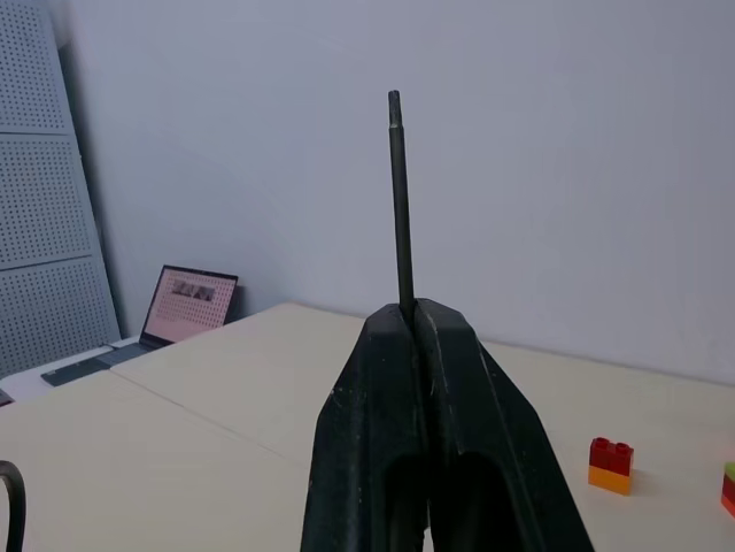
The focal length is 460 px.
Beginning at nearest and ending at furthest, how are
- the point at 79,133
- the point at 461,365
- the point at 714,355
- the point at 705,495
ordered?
the point at 461,365
the point at 705,495
the point at 714,355
the point at 79,133

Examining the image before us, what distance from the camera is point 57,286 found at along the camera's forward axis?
124.5cm

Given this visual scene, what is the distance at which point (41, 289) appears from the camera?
1.215 meters

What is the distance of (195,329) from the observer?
1.037 m

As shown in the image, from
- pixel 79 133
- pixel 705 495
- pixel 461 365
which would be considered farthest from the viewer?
pixel 79 133

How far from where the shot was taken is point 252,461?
45.4 centimetres

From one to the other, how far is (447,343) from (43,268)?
4.717 ft

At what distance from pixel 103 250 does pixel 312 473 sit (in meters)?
1.483

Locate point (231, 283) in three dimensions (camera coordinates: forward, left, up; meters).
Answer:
(1.014, 0.293, -0.018)

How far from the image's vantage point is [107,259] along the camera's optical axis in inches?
52.39

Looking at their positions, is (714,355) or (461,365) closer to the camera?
(461,365)

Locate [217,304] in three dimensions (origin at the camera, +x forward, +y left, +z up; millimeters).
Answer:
(1020, 326, -65)

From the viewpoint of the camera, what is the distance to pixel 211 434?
0.505 m

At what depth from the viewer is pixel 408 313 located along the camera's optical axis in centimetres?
9.7

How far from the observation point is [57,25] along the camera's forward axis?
1.187 m

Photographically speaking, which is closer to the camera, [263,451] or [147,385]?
[263,451]

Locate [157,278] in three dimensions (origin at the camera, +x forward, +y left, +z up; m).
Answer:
(1.197, 0.542, -0.009)

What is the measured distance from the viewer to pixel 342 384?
7.2 cm

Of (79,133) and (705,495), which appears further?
(79,133)

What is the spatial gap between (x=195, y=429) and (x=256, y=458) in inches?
4.10

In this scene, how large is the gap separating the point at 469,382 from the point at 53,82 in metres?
1.500

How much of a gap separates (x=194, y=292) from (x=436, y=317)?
1068mm
